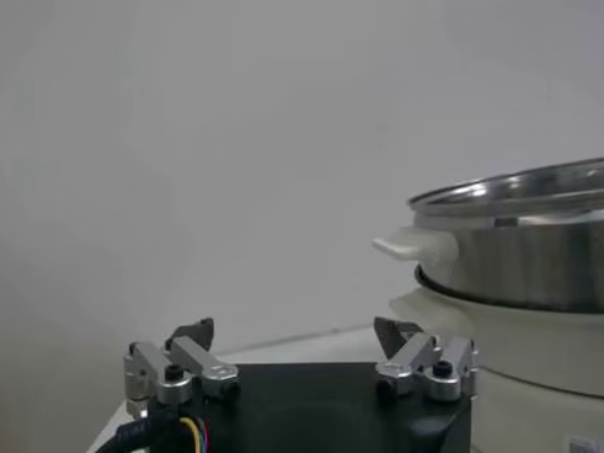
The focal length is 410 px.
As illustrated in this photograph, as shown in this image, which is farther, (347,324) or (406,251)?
(347,324)

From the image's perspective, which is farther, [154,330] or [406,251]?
[154,330]

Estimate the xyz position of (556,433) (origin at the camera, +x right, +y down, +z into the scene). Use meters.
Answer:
(0.169, 0.138, 0.278)

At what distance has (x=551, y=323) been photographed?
0.268 m

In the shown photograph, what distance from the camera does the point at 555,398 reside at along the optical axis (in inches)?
10.91

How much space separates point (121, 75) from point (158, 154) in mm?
135

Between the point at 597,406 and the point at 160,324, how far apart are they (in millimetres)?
589

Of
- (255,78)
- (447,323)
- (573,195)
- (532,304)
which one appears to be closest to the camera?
(573,195)

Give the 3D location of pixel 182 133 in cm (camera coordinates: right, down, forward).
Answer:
(-19.2, -14.9, 63.7)

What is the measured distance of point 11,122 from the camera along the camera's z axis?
0.613 meters

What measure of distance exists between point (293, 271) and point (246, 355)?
0.512 ft

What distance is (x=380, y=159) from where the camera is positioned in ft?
2.191

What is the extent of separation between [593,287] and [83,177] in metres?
0.662

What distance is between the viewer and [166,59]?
0.624 metres

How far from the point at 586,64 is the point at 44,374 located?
40.66 inches

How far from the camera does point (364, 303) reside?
2.265 feet

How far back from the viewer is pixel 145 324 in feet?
2.182

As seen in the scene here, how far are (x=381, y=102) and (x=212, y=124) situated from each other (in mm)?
274

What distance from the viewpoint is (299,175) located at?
0.660m

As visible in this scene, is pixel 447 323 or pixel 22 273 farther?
pixel 22 273

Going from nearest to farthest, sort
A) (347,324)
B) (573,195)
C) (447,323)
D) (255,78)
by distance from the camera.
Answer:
(573,195) → (447,323) → (255,78) → (347,324)

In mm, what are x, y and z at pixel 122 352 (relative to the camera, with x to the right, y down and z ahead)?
(-308, 215, 667)

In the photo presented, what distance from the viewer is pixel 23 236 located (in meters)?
0.633
